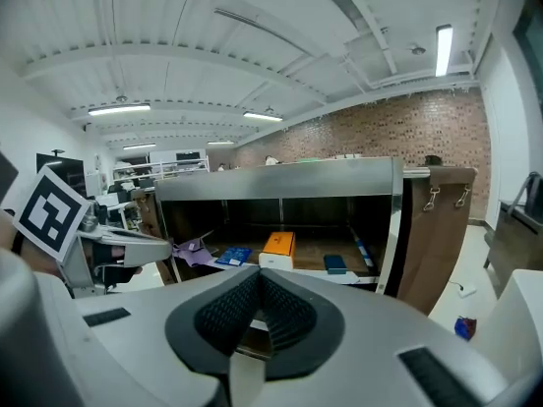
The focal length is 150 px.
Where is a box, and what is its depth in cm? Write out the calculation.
Pixel: (278, 252)
Edges: (263, 251), (294, 251)
Size in the image = 294 − 263 = 31 px
Physical size ≈ 8.7 cm
Depth = focal length × physical size / size in the image = 150 × 8.7 / 31 = 42.1 cm
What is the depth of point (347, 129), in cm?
307.8
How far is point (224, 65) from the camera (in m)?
1.734
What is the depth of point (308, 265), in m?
0.421
